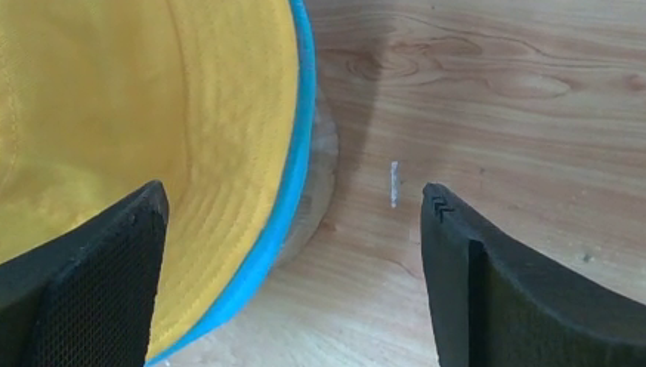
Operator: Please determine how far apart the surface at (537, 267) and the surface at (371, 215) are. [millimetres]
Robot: 274 mm
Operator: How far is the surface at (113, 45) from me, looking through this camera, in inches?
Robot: 8.0 in
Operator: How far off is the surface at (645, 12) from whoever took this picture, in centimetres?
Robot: 31.0 cm
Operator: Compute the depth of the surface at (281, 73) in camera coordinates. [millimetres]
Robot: 256 mm
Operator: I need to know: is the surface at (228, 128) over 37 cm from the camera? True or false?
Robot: false
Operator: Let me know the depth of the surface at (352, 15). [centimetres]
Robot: 38.8 cm
